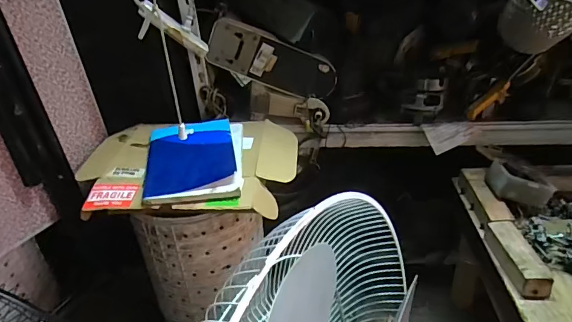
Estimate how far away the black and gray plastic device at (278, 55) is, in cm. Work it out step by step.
Endpoints: (209, 36), (335, 86)
True span ≈ 27.3 cm
Span in pixels = √((335 − 209)² + (86 − 36)²) = 136 px
Focal length ≈ 410 px
Distance from the camera = focal length × true span ÷ span in pixels = 410 × 27.3 ÷ 136 = 82.3 cm
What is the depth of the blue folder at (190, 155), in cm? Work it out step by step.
Endpoints: (146, 162), (237, 162)
True span ≈ 15.8 cm
Span in pixels = 237 − 146 = 91 px
Distance from the camera = focal length × true span ÷ span in pixels = 410 × 15.8 ÷ 91 = 71.2 cm
